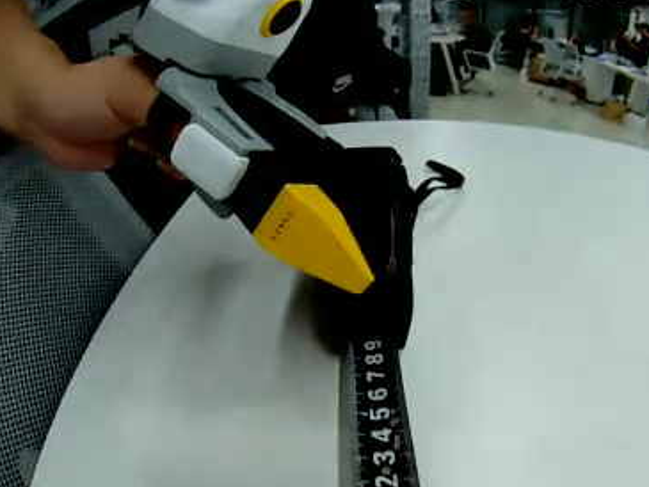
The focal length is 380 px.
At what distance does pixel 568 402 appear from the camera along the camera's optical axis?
0.449 feet

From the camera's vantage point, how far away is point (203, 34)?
13.6cm

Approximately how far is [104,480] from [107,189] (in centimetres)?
26.3

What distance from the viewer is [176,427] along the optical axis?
157 mm

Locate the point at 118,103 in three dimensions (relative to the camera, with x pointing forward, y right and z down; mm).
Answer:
(152, -100, -70)

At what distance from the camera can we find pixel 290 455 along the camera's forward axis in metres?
0.14

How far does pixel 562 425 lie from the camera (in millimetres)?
128

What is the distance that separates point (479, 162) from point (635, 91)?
4.20 metres

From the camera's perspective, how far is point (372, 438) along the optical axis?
119 mm

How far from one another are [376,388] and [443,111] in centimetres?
306.6

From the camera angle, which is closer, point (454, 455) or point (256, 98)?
point (454, 455)

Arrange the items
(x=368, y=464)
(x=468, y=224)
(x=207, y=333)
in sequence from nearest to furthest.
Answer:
(x=368, y=464) → (x=207, y=333) → (x=468, y=224)

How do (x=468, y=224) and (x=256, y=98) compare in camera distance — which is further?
(x=468, y=224)

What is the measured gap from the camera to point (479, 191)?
300 mm

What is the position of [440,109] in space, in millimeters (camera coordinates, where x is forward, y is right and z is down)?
(2869, 889, -1138)

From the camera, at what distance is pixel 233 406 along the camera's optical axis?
16.5 centimetres

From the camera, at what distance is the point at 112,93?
15.1 centimetres

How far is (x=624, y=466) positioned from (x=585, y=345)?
0.07m

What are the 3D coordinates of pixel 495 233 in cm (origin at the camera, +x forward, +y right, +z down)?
(24.8, 11.9, -1.0)

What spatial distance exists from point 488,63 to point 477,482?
14.076 ft

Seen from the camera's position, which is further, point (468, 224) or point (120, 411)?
point (468, 224)

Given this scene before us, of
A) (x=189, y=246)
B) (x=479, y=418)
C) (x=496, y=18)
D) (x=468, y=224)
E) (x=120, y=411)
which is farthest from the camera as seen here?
(x=496, y=18)

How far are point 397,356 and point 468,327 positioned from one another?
0.05 meters
